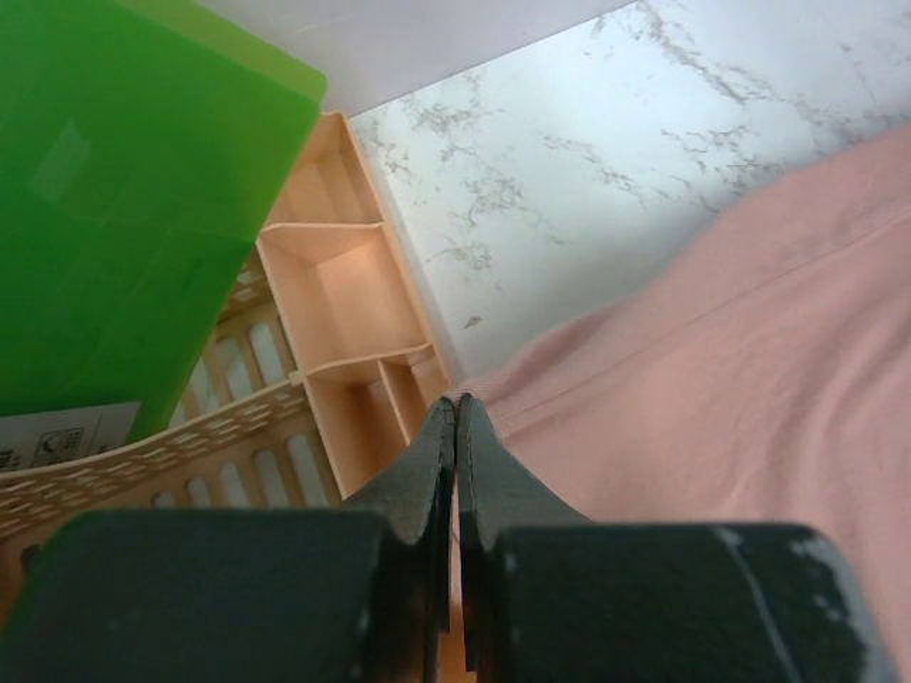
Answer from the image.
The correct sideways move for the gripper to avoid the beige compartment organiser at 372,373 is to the right.
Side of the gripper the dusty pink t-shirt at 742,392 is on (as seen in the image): right
